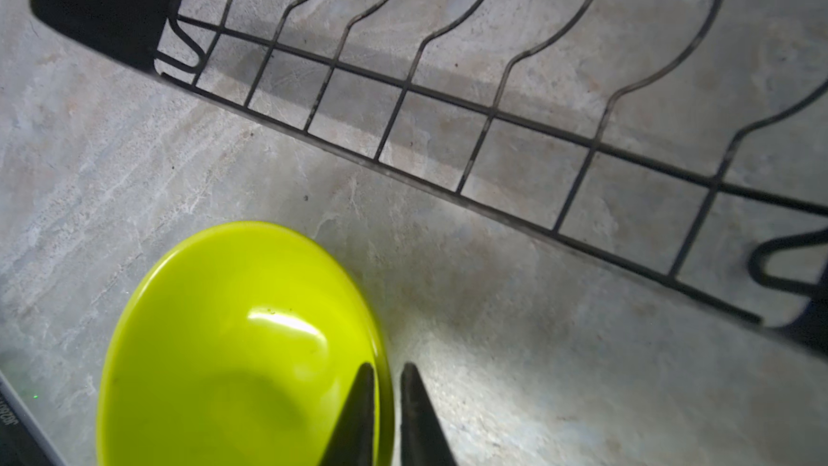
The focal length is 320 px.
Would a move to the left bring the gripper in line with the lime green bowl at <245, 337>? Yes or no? Yes
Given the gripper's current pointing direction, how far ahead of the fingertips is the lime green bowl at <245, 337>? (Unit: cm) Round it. About 3 cm
